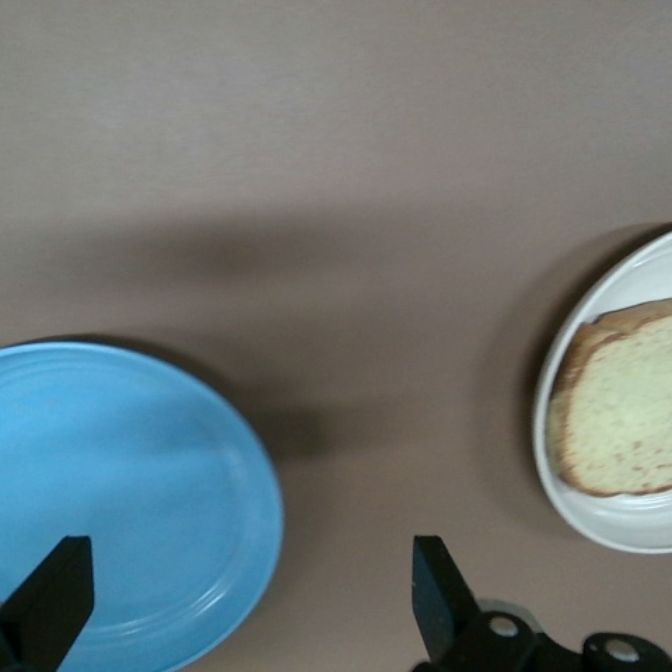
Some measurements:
Input: Please give the horizontal and the vertical move that line up the jaws with the blue plate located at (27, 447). Use millimeters.
Output: left 119, then up 1
Input: What is the projected distance from the fingertips to the tan bread slice along the approach direction (millimeters)?
Output: 133
Input: Project the fingertip-to-blue plate vector onto the approach axis: how long is it (millimeters)?
Output: 103
Input: what in-plane offset gets the end effector aligned with the tan bread slice in the wrist cam view
Use millimeters.
Output: right 203, then up 13
